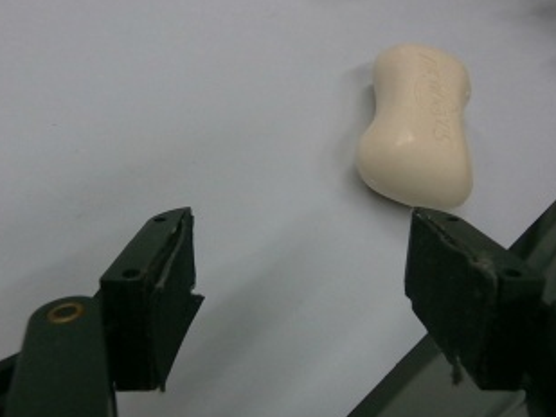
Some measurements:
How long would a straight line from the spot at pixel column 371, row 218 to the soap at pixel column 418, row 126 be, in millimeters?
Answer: 46 millimeters.
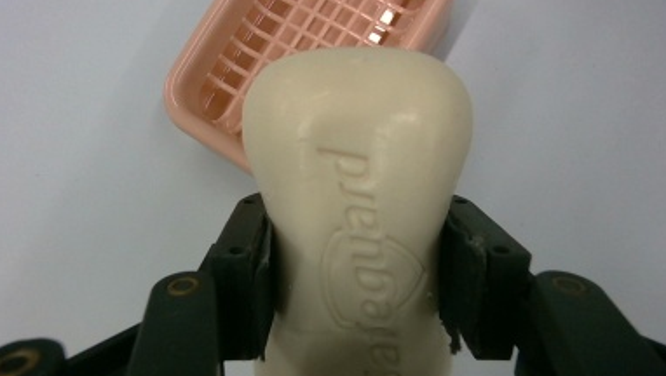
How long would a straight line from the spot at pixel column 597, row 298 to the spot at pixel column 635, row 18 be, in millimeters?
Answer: 187 millimeters.
